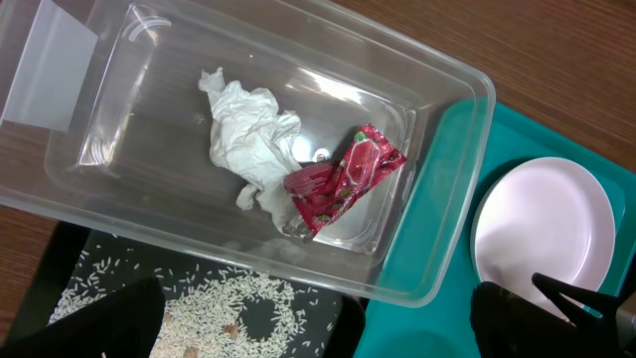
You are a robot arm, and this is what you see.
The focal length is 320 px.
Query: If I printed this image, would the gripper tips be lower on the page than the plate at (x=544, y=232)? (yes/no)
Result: yes
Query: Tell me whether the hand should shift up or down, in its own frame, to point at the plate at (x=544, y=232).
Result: down
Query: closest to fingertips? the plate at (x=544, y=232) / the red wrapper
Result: the red wrapper
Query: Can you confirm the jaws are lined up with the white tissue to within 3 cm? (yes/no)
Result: no
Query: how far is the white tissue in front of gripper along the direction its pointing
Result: 18.1 cm
